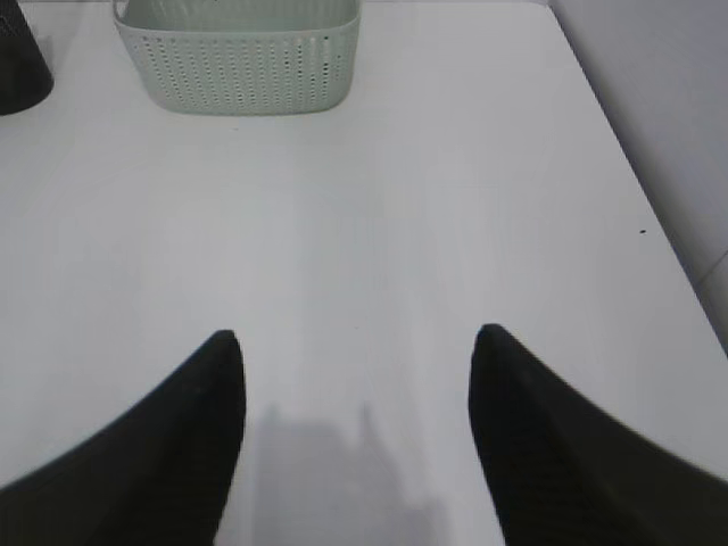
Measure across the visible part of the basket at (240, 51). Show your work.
True size ≈ 18.4 cm
Edges: (131, 58), (355, 58)
Size in the image = 355 − 131 = 224 px
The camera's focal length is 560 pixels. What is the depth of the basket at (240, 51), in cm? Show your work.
Distance from the camera = focal length × true size ÷ size in the image = 560 × 18.4 ÷ 224 = 46.0 cm
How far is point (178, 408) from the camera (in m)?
0.086
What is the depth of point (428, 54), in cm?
56.9
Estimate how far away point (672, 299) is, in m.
0.400
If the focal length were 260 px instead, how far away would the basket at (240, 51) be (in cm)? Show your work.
Distance from the camera = focal length × true size ÷ size in the image = 260 × 18.4 ÷ 224 = 21.4 cm
